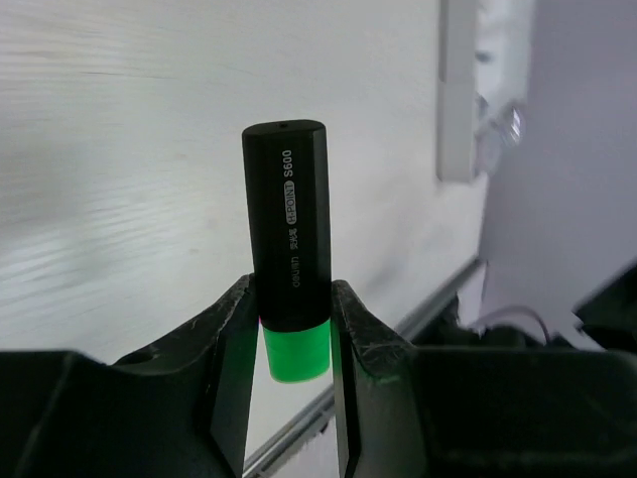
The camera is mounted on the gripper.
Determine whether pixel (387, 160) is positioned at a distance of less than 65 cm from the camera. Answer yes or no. Yes
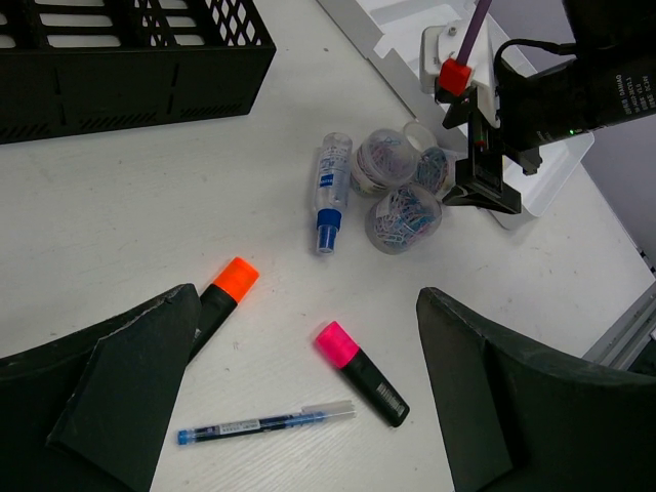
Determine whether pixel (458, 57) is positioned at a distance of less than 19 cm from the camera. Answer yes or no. No
